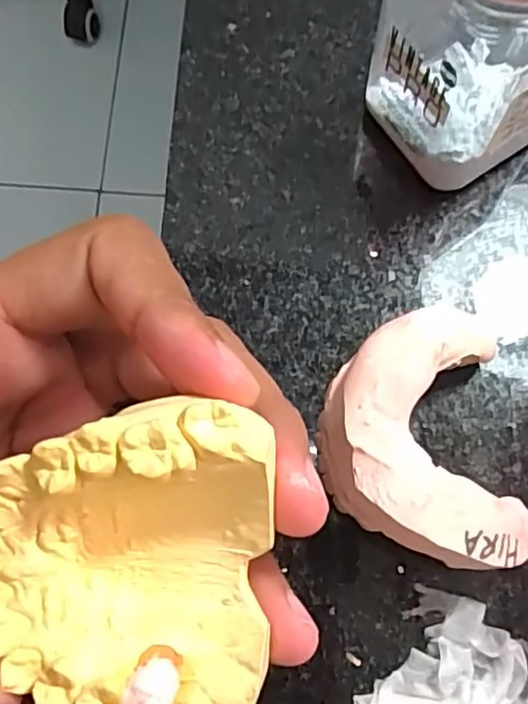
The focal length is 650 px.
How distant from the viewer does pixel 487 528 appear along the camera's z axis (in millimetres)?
137

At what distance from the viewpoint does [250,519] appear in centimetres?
11.4

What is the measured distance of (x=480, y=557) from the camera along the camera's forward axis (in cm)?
13.6

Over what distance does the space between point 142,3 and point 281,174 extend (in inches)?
46.89

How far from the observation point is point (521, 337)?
0.568 feet

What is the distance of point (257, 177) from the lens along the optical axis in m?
0.191

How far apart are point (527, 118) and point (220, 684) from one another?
15.0 centimetres

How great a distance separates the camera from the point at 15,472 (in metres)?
0.104

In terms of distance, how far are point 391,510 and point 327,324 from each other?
58mm

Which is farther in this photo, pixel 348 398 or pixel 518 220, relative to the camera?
pixel 518 220

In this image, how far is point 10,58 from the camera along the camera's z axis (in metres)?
1.344

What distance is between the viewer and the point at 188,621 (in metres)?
0.114

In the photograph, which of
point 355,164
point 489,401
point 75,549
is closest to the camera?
point 75,549

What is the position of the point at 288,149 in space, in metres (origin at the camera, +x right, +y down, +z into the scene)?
(0.007, -0.057, 0.194)

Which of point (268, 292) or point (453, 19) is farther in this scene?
point (268, 292)

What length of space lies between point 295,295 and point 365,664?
9.7 centimetres

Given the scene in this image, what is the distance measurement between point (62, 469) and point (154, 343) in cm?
2.7

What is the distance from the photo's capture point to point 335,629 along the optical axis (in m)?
0.152

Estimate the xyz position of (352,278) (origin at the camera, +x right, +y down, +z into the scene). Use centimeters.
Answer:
(2.5, -1.9, 18.0)

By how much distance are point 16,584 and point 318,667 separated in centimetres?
7.9

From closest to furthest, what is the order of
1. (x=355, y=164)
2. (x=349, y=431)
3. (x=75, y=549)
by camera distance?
(x=75, y=549) → (x=349, y=431) → (x=355, y=164)

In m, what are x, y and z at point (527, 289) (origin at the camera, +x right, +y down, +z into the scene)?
(0.073, -0.016, 0.178)

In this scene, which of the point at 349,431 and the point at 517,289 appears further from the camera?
the point at 517,289
